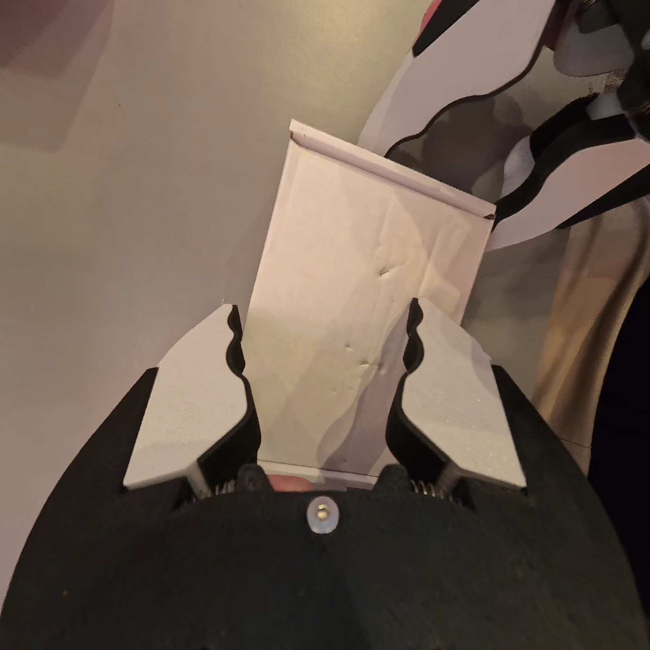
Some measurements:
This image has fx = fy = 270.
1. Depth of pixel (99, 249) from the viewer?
155 millimetres
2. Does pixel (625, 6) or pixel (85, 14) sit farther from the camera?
pixel (85, 14)
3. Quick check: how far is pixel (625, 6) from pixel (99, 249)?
232 millimetres
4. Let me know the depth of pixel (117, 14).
141 millimetres
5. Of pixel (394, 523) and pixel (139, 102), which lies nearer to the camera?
pixel (394, 523)
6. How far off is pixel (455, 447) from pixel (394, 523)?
25 millimetres
